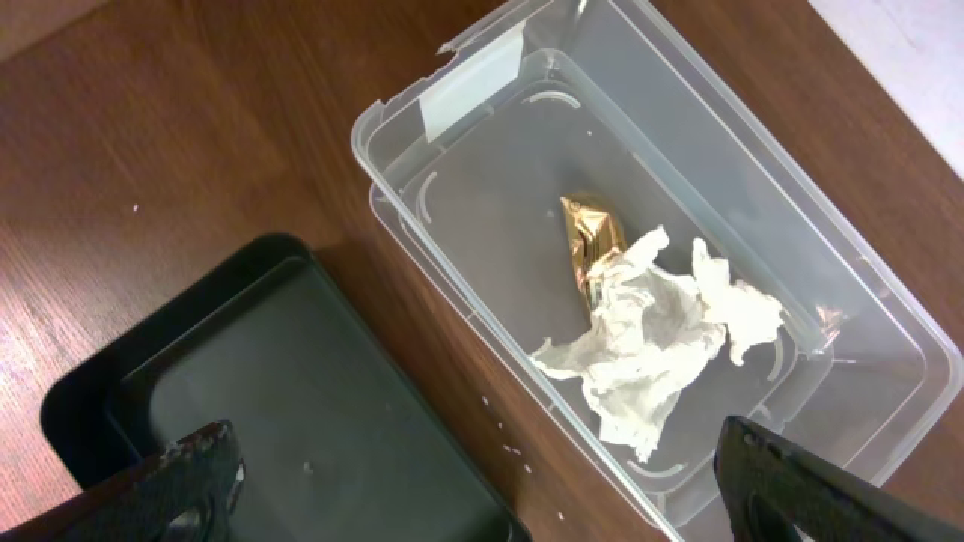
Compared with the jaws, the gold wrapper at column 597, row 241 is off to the right.
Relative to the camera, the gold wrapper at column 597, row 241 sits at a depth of 33 centimetres.
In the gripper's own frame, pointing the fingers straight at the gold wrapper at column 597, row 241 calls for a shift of 8 centimetres right and 6 centimetres down.
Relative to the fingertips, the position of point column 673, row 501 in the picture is lower.
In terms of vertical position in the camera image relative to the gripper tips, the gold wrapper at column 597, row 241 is further up.
